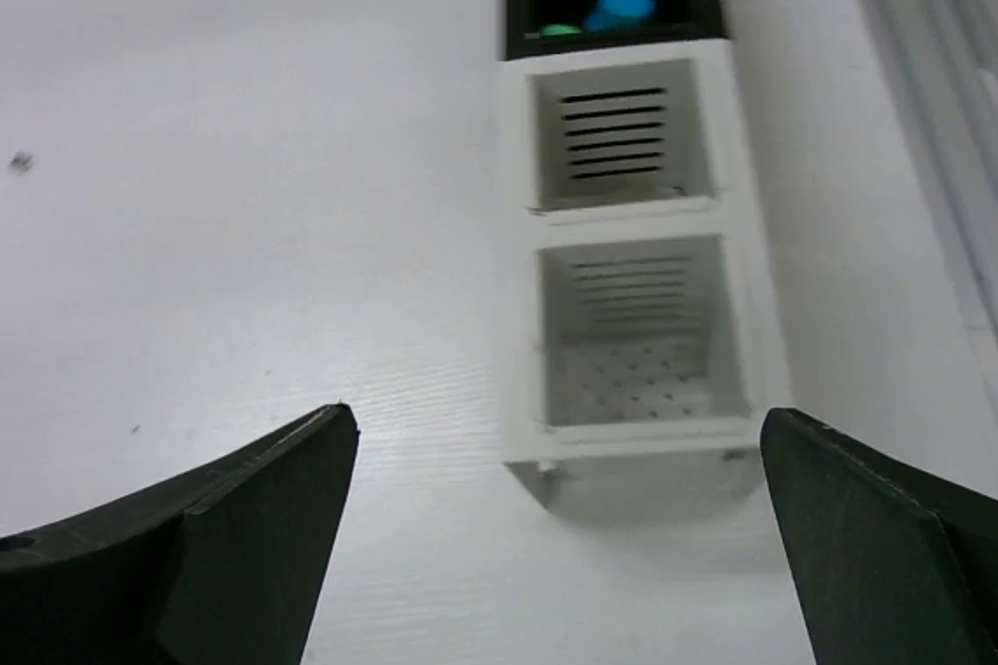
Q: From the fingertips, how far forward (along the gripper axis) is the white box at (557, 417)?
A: ~6.4 centimeters.
